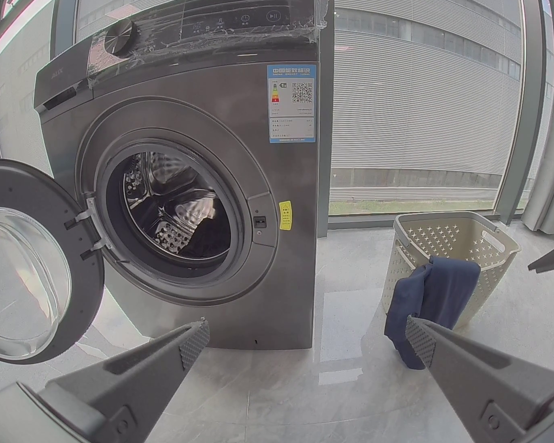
(1) Along the viewing direction, how far away is the drum near (177,210)? In centimeters, please.
Solution: 71.2 cm.
(2) Is distance camera to the surface at (278,395) smaller than 20 cm?
Solution: No.
(3) Using depth, how far is the drum near (177,210) from the surface at (451,100)? In centimeters, please.
Solution: 149.4 cm.
